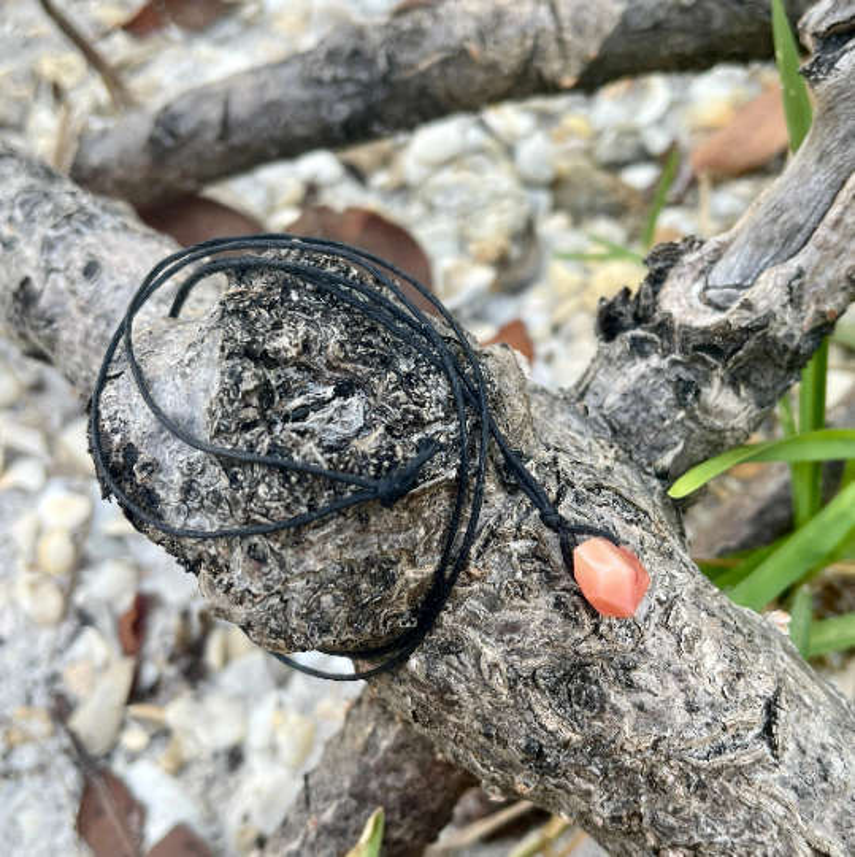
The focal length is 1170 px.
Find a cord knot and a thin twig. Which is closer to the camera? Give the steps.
Cord knot: at (405, 475), depth ≈ 15.4 cm
Thin twig: at (479, 829), depth ≈ 23.3 cm
Compare the depths: 15.4 < 23.3
Answer: cord knot
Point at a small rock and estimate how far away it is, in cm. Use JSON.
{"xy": [103, 708], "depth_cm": 24.6}
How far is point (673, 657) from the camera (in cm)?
16.6
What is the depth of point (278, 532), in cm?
15.7
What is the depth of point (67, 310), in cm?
21.5
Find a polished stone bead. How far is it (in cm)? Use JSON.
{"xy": [609, 576], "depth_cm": 15.7}
